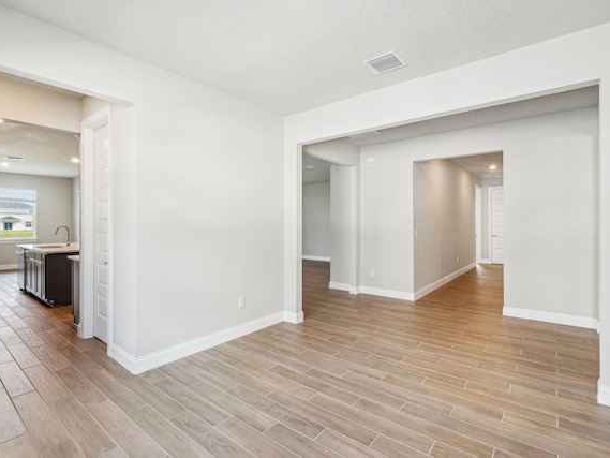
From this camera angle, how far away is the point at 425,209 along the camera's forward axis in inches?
226

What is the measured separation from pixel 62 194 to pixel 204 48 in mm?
9645

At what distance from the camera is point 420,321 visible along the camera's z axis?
4213 mm

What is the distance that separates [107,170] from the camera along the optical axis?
3.30 meters

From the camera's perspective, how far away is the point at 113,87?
268 centimetres

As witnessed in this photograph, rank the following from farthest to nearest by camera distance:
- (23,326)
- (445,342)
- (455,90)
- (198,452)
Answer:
(23,326) > (445,342) > (455,90) > (198,452)

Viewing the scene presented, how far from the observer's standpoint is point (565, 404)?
2243 millimetres

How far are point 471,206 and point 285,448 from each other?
8336 millimetres

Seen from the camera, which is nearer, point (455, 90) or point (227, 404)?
point (227, 404)

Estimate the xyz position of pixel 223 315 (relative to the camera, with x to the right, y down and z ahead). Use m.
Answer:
(-0.90, 0.96, 3.53)

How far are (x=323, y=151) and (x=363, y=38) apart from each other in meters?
2.57

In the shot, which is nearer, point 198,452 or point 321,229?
point 198,452

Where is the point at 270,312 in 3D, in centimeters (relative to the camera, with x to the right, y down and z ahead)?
(-44, 109, 412)

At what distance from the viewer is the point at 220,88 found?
3.41 m

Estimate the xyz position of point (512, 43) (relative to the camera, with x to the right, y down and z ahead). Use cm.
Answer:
(165, -147, 247)

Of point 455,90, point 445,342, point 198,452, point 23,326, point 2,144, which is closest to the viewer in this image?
point 198,452

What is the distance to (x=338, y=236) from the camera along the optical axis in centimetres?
625

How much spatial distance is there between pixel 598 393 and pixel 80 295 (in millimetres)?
4981

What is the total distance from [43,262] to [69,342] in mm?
2248

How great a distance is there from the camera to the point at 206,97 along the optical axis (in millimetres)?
3347

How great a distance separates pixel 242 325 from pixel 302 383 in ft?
4.34

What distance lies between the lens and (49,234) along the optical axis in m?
9.56
